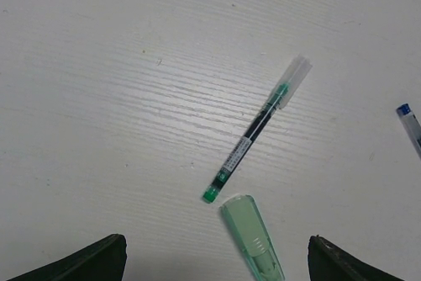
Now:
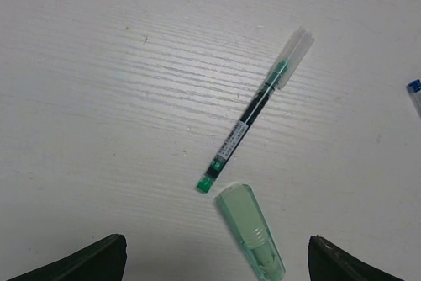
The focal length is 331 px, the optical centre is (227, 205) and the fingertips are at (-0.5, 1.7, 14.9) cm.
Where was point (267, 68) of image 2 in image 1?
[269, 90]
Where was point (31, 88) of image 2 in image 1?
[53, 102]
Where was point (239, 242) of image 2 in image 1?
[242, 250]
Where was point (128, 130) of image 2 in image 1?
[141, 143]
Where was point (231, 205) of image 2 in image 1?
[235, 215]
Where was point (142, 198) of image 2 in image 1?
[151, 206]
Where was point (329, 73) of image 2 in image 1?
[326, 96]
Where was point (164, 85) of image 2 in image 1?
[175, 102]
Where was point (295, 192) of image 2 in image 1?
[294, 204]
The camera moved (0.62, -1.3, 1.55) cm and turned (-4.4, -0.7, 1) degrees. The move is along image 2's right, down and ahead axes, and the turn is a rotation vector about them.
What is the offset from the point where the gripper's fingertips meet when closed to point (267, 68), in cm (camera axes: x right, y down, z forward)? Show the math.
Match in image 1: (269, 90)
Lens distortion: small
Corrected for the turn = (269, 90) rotated by (4.4, 0.7, -1) degrees = (272, 60)
Shift in y = 60 − 68 = -8 px, too small to triangulate
Estimated depth ≈ 24.5 cm
Right of the camera = (x − centre x) × depth ÷ focal length = (267 − 227) × 24.5 ÷ 331 = 3.0 cm
Down from the camera = (y − centre y) × depth ÷ focal length = (68 − 205) × 24.5 ÷ 331 = -10.1 cm
Offset = (right, down, depth) − fingertips = (3.0, -10.1, 24.5) − (-0.5, 1.7, 14.9) = (3.5, -11.8, 9.6) cm
Would the fingertips close on that exact spot? no
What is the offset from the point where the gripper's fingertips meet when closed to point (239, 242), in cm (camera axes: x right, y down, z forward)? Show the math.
Match in image 1: (242, 250)
Lens distortion: small
Corrected for the turn = (242, 250) rotated by (4.4, 0.7, -1) degrees = (246, 224)
Shift in y = 224 − 242 = -18 px
Pixels from centre = 224 − 205 = 19 px
Depth = (focal length × move down − pixels from centre × move ahead) ÷ shift = (331 × (-1.3) − 19 × 1.55) ÷ (-18) = (-430.3 − 29.45) ÷ (-18) = -459.75 ÷ (-18) = 25.5 cm
Right of the camera = (x − centre x) × depth ÷ focal length = (239 − 227) × 25.5 ÷ 331 = 0.9 cm
Down from the camera = (y − centre y) × depth ÷ focal length = (242 − 205) × 25.5 ÷ 331 = 2.9 cm
Offset = (right, down, depth) − fingertips = (0.9, 2.9, 25.5) − (-0.5, 1.7, 14.9) = (1.4, 1.2, 10.6) cm
Would the fingertips close on that exact spot? no
